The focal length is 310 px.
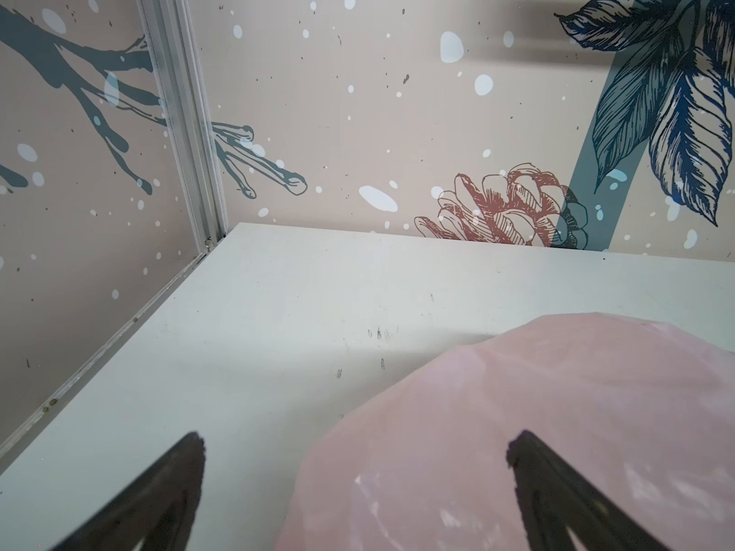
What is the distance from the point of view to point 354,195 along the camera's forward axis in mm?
486

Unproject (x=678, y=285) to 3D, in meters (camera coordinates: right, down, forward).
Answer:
(0.409, 0.012, 0.423)

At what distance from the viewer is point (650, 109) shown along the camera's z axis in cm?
41.6

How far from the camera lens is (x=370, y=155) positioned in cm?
45.6

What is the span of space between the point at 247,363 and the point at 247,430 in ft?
0.202

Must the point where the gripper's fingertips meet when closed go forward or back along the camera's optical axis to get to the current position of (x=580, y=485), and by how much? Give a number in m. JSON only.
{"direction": "back", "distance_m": 0.022}

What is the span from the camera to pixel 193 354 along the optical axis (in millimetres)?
276

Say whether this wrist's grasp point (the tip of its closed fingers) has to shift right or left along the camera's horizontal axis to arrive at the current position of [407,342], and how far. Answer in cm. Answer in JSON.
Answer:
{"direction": "right", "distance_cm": 4.2}

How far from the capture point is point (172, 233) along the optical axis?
1.434 ft

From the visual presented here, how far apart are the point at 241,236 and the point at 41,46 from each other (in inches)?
10.28

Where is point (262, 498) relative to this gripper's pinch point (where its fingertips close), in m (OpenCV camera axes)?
(-0.062, 0.080, 0.095)

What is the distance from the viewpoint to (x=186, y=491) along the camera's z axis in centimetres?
8.4

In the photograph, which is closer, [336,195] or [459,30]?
[459,30]

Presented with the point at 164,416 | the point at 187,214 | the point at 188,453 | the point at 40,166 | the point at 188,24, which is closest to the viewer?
the point at 188,453

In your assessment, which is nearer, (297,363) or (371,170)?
(297,363)

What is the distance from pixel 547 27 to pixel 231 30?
1.287 feet

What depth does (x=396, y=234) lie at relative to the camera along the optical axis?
51.2 centimetres

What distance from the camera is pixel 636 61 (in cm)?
39.1

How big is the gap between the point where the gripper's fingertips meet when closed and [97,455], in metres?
0.217

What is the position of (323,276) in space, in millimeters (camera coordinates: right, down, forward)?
(-57, 1, 390)

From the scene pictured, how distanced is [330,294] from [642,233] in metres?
0.493

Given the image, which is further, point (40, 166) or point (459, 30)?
point (459, 30)

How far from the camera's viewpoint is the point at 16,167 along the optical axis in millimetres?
241

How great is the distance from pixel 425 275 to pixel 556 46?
1.019 feet

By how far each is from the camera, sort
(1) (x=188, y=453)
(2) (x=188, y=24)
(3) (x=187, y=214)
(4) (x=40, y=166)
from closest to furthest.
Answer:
(1) (x=188, y=453) < (4) (x=40, y=166) < (2) (x=188, y=24) < (3) (x=187, y=214)

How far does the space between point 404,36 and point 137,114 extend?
337 mm

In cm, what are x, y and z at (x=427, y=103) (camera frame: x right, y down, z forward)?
(8.2, -22.0, 42.2)
